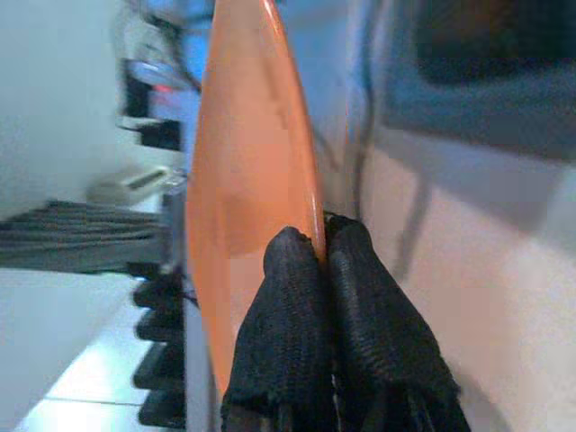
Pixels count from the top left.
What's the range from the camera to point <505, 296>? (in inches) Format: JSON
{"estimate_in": 6.3}
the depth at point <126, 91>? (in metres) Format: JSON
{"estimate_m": 0.505}
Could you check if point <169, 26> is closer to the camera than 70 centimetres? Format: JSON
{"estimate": true}
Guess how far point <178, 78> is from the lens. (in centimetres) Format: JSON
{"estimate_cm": 46.2}
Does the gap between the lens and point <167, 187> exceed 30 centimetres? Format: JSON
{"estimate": true}
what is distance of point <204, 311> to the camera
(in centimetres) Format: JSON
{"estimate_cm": 27.4}
